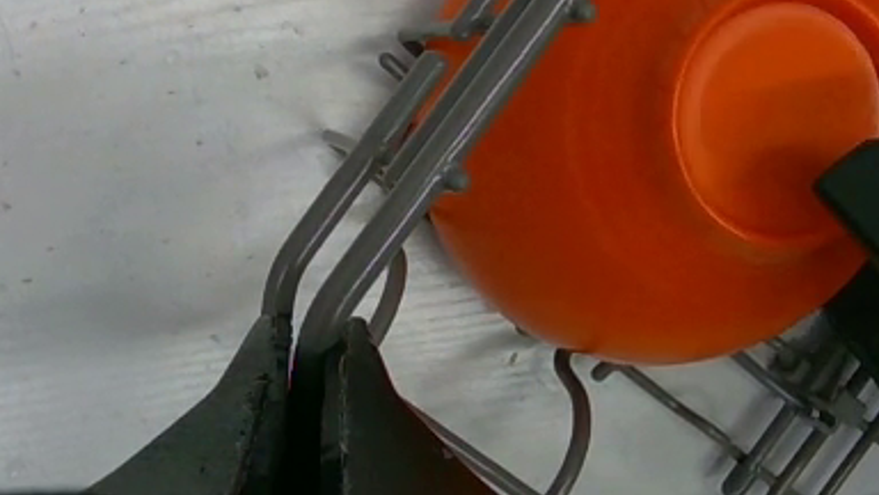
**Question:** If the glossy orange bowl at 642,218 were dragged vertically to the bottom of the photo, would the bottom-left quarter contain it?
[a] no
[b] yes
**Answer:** a

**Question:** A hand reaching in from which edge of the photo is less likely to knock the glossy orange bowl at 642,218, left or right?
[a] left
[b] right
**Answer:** a

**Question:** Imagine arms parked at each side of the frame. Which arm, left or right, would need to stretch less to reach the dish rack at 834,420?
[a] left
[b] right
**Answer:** b

